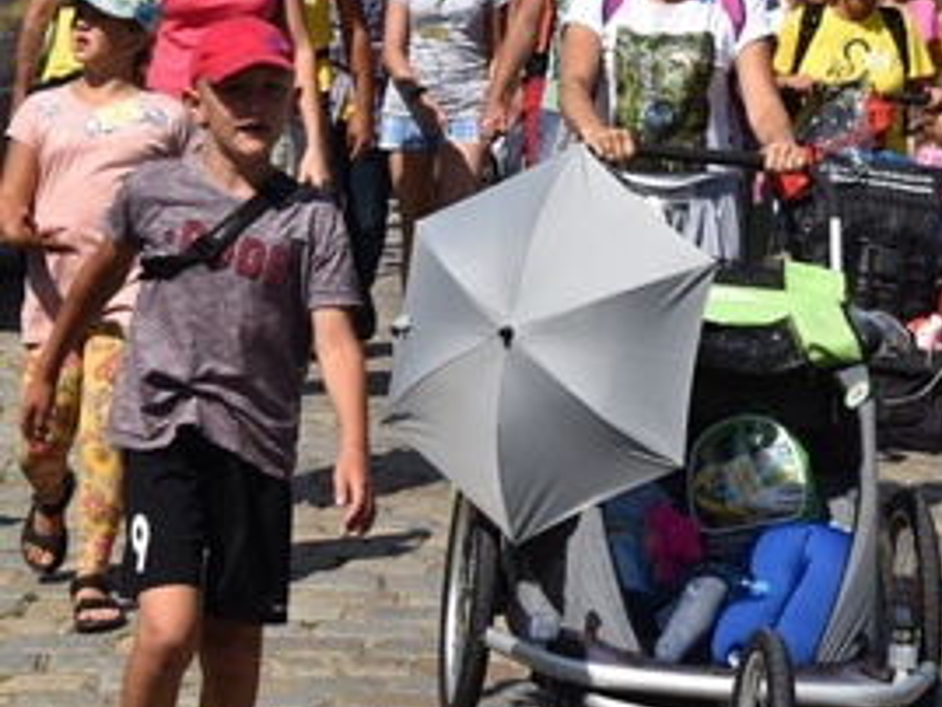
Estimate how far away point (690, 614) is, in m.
6.215
